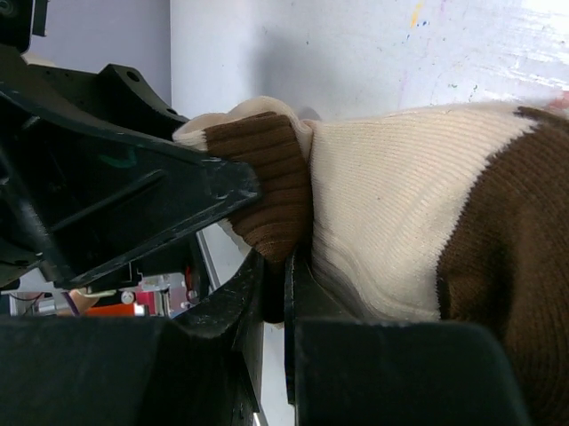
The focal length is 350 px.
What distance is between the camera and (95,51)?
56.3cm

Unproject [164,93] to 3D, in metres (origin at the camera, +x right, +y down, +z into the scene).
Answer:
(-0.231, -0.213, 0.628)

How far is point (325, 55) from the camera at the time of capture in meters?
0.132

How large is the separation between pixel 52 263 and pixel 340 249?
0.354 feet

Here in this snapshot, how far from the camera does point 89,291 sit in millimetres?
400

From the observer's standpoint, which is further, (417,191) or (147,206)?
(147,206)

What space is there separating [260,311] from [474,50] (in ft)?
0.249

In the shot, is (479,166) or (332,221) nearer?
(479,166)

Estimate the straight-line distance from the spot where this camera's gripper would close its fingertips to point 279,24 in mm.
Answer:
110

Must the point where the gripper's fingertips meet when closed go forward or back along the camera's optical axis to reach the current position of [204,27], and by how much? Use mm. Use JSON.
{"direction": "forward", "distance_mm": 161}

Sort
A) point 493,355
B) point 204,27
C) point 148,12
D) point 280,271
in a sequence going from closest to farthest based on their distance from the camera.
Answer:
point 493,355 → point 280,271 → point 204,27 → point 148,12

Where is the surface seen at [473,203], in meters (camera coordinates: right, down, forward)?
(0.038, -0.002, 0.072)

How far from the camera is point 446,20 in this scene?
82mm

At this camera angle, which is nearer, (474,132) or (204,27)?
(474,132)

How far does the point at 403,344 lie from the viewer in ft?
0.105

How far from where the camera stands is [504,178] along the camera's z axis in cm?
6.6

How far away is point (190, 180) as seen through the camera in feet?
0.414

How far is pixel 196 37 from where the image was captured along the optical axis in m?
0.348

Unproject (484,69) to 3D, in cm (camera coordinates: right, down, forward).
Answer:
(4.2, -3.1, 7.5)

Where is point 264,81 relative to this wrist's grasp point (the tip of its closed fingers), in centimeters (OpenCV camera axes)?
(-1.0, -9.0, 4.1)

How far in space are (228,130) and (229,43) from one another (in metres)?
0.143

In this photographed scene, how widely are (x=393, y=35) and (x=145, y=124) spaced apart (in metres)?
0.138

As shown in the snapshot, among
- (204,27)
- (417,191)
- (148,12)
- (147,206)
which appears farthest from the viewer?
(148,12)

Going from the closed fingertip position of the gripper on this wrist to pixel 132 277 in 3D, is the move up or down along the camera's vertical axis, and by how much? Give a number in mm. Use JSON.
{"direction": "down", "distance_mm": 63}

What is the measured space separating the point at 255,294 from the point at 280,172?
0.183 feet

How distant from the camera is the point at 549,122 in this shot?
61mm
